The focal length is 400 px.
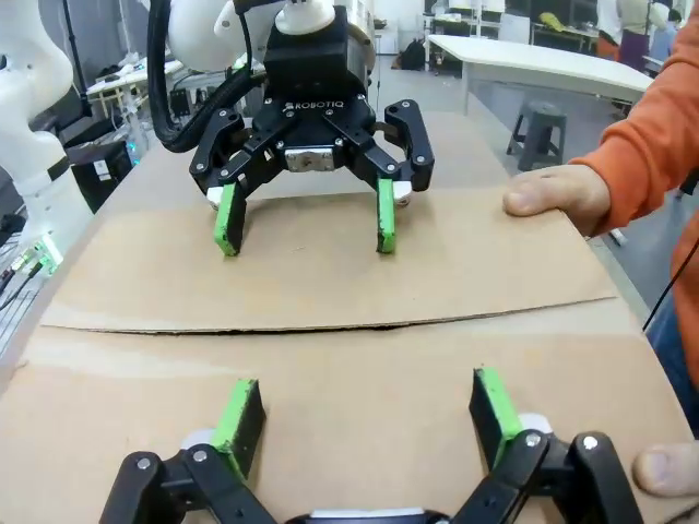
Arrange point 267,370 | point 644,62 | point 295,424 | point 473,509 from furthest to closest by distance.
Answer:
point 644,62
point 267,370
point 295,424
point 473,509

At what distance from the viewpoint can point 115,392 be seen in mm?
143

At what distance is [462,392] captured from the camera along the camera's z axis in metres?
0.140

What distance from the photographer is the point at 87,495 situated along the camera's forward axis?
0.107 metres

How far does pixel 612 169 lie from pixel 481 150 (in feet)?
1.069

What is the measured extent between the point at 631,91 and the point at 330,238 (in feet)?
5.283

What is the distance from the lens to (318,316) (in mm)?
188

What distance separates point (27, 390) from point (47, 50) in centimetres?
63.8

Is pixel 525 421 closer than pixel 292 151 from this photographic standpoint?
Yes

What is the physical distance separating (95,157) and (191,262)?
1.894 meters

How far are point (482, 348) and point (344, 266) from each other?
0.282ft

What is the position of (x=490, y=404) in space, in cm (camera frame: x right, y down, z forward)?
(4.4, 4.1, 11.3)

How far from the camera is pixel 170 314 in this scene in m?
0.190

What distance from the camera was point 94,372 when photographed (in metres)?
0.151

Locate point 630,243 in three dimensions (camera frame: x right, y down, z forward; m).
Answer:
(1.440, -0.140, 1.673)

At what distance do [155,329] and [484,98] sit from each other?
371.3cm

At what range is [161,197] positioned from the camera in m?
0.504

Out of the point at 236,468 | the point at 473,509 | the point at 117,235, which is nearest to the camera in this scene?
the point at 473,509

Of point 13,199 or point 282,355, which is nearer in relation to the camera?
point 282,355

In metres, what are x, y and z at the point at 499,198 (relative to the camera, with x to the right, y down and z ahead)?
(0.106, -0.052, 0.263)

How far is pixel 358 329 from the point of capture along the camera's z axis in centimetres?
18.3

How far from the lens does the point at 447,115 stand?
2.268 ft

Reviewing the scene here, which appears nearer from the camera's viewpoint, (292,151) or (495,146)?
(292,151)
